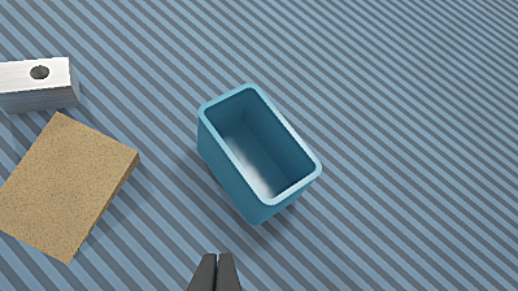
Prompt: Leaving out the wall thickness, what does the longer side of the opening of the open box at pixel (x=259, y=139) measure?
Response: about 3.7 in

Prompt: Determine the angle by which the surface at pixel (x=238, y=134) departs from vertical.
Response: about 90°

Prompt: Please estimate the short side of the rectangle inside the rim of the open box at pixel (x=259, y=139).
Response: about 2.1 in

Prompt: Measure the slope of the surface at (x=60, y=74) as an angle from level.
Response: about 0°

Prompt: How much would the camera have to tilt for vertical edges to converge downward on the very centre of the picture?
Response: about 31°

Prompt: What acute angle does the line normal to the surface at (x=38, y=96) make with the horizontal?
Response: about 0°

